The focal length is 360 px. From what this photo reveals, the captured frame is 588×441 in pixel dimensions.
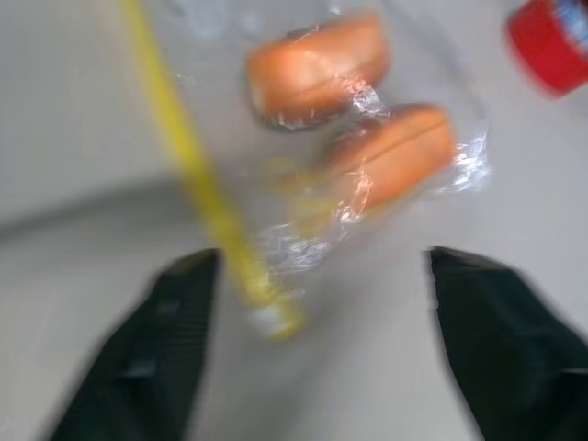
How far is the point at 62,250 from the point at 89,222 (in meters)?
0.013

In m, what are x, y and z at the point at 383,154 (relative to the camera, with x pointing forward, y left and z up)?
(0.173, -0.045, 0.032)

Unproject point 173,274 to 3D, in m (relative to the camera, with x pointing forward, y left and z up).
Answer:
(0.080, 0.026, -0.012)

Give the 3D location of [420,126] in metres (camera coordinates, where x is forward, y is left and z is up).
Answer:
(0.179, -0.064, 0.047)

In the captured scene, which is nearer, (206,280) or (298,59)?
(206,280)

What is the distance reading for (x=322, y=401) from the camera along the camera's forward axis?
0.128 m

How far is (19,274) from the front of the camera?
109 mm

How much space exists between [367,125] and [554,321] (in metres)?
0.138

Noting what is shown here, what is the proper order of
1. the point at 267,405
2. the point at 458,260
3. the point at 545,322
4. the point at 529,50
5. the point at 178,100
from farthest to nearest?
the point at 529,50 > the point at 178,100 > the point at 267,405 > the point at 458,260 > the point at 545,322

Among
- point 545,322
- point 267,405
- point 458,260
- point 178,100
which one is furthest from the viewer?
point 178,100

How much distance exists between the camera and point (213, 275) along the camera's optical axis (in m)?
0.096

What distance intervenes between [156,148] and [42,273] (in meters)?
0.062

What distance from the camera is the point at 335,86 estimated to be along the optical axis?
0.186 m

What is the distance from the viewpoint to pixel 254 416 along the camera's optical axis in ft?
0.368

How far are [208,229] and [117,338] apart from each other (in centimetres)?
8.0

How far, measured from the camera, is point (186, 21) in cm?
17.5

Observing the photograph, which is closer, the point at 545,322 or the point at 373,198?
the point at 545,322

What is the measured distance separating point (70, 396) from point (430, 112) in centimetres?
18.6

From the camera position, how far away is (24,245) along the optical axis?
0.369 ft

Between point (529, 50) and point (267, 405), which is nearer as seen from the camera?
point (267, 405)

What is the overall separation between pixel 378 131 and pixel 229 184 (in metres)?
0.078

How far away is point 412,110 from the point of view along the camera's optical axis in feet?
0.608

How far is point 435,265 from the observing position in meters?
0.094
